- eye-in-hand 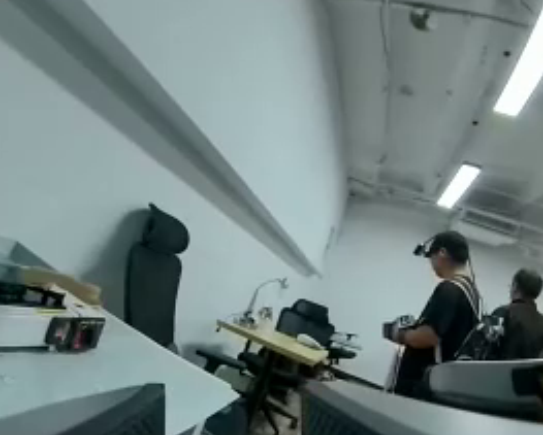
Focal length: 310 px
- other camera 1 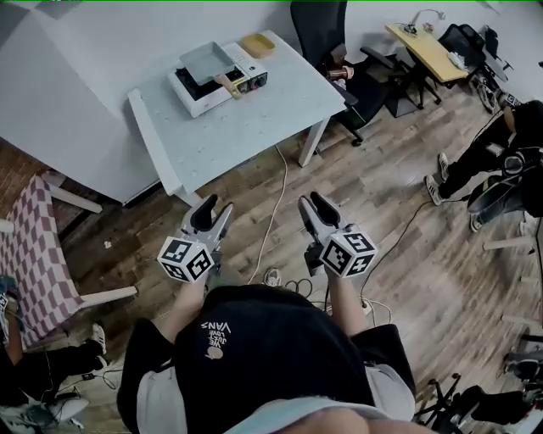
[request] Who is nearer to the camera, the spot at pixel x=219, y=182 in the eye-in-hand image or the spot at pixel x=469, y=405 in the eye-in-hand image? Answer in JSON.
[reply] {"value": "spot at pixel x=469, y=405 in the eye-in-hand image"}
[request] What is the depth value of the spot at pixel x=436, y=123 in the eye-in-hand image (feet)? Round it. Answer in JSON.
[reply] {"value_ft": 10}
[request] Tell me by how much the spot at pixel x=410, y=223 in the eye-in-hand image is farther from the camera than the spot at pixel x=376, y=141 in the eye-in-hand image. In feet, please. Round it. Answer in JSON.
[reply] {"value_ft": 3}
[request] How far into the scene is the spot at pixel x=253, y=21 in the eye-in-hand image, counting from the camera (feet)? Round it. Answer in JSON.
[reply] {"value_ft": 4}
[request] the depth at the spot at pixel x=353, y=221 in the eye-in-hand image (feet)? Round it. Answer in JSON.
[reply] {"value_ft": 16}
